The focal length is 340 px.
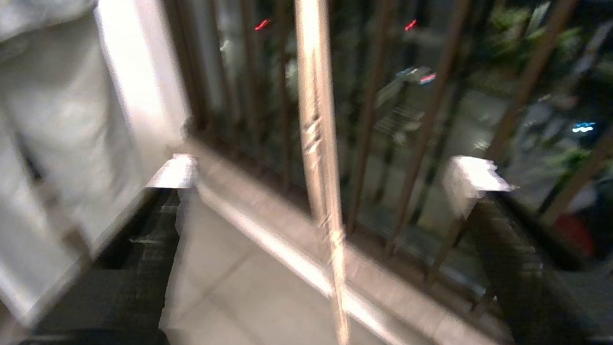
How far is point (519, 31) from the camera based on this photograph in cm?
50.3

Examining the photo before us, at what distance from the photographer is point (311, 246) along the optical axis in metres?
1.065

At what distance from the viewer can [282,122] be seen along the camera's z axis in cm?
99.5

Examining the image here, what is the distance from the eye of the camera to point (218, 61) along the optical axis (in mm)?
1069

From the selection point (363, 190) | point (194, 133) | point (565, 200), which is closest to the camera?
point (565, 200)

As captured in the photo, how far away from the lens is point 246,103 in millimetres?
1091

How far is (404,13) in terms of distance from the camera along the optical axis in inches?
23.71

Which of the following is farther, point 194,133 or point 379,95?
point 194,133

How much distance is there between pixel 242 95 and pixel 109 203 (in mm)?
497

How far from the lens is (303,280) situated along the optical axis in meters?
1.289

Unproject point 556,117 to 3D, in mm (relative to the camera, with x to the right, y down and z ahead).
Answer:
(385, -85, 532)

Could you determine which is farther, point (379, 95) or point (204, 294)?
point (204, 294)

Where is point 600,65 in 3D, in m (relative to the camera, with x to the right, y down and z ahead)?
(0.393, -0.143, 0.464)

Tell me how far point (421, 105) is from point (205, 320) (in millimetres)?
1027

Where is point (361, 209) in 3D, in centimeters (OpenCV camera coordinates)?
(16.0, 10.7, 99.5)

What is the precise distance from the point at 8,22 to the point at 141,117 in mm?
836

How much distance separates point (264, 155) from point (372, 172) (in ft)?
1.435

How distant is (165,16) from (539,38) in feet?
3.343

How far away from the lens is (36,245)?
0.700 metres

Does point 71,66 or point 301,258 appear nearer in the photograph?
point 71,66

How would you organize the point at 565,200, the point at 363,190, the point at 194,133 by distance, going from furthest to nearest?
1. the point at 194,133
2. the point at 363,190
3. the point at 565,200

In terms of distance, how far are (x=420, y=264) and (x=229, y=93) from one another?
0.783 m

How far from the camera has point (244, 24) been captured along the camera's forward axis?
884 millimetres
